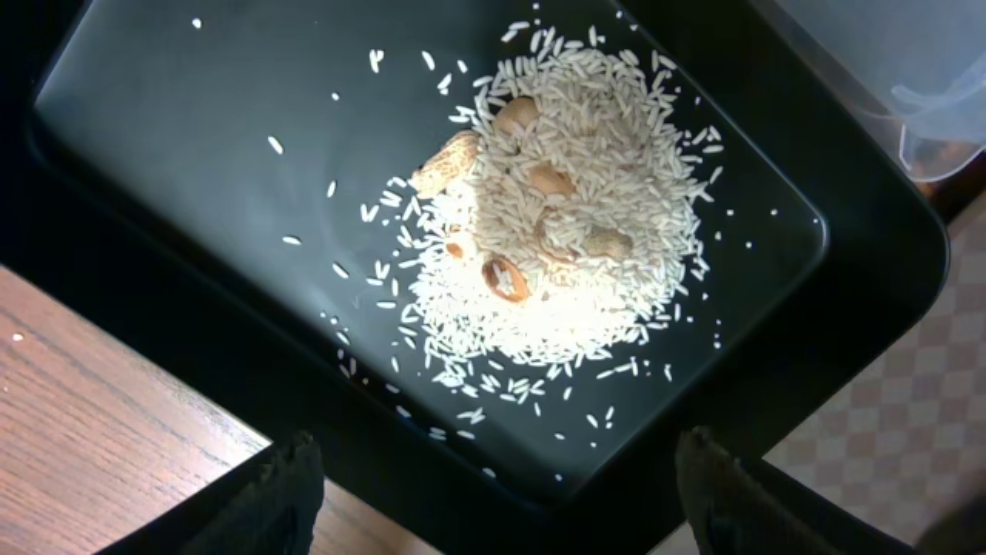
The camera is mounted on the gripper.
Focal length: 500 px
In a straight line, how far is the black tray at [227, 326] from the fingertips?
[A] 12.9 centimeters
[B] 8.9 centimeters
[A]
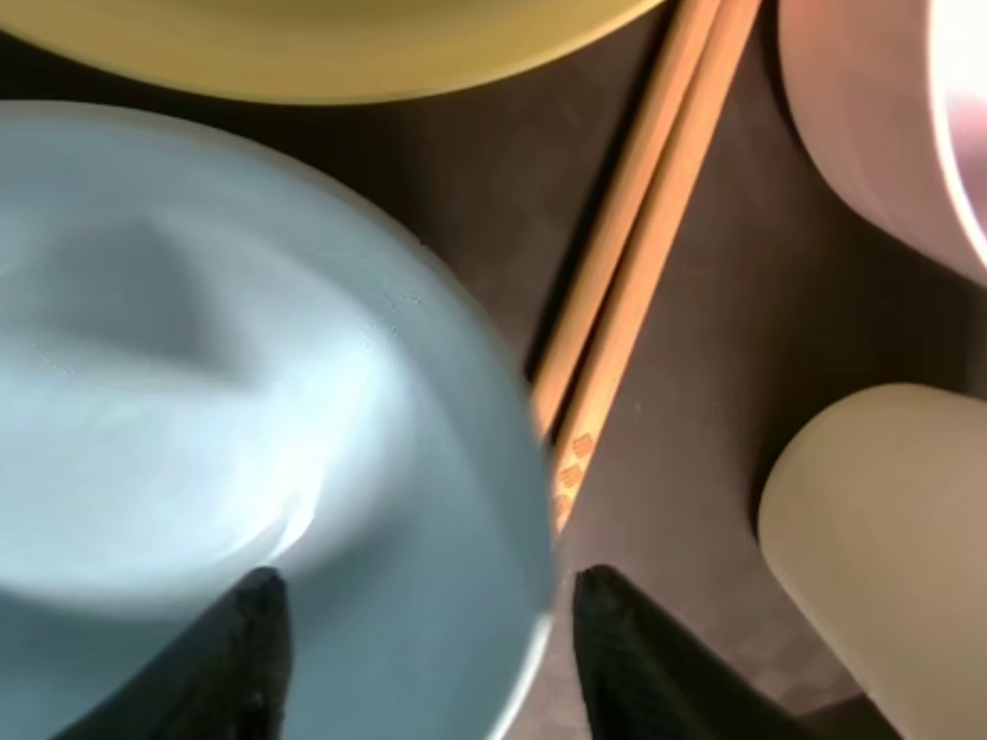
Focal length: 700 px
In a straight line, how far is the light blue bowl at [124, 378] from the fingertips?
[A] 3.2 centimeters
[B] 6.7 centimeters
[B]
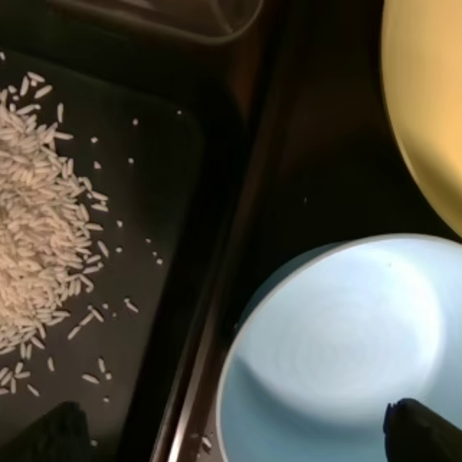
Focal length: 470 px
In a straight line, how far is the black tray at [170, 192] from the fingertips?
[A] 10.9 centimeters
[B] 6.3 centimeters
[A]
